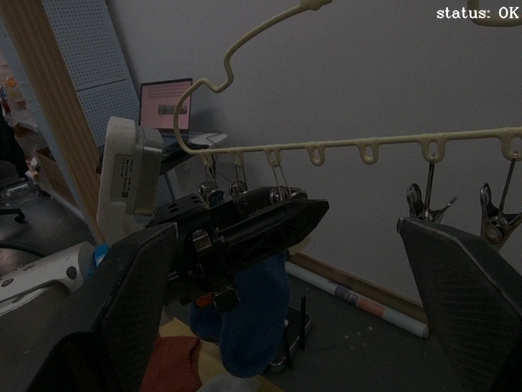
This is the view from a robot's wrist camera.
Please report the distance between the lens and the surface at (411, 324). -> 1111 mm
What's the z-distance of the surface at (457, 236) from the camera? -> 78 mm
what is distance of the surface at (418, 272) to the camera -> 94 mm
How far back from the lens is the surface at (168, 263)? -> 98 mm
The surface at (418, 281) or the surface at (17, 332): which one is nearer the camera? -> the surface at (418, 281)
